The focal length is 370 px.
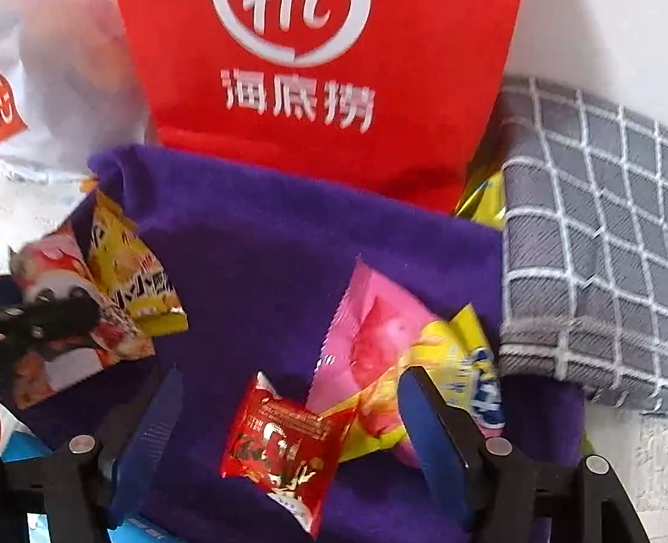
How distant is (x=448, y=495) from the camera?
0.237 feet

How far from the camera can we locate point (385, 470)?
0.533 feet

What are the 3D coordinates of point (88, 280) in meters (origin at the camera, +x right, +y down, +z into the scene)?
(-0.117, 0.004, 0.150)

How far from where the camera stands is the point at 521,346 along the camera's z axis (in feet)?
0.555

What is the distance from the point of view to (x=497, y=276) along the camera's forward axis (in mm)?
206

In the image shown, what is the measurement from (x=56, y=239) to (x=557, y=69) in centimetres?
36.1

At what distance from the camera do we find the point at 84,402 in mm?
166

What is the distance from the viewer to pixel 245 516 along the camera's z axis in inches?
5.59

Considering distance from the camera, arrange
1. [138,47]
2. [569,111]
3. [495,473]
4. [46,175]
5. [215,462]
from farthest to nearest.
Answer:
[46,175] > [569,111] > [138,47] > [215,462] > [495,473]

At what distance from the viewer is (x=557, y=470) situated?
6.9cm

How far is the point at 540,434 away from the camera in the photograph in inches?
6.08

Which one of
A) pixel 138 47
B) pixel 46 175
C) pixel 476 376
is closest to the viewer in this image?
pixel 476 376

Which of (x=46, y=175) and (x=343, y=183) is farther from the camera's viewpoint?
(x=46, y=175)

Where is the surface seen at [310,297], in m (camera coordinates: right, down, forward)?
(-0.014, 0.015, 0.218)

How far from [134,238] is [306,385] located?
127 mm

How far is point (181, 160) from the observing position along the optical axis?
0.797 ft

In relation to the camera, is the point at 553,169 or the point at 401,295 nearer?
the point at 401,295

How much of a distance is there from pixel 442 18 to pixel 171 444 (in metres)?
0.248

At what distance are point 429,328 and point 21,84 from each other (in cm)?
30.8

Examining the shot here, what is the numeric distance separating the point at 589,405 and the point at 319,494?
0.182m

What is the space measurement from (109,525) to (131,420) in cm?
2.8

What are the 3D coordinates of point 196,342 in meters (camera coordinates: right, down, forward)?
(-0.077, 0.041, 0.197)

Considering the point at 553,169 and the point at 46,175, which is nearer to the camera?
the point at 553,169
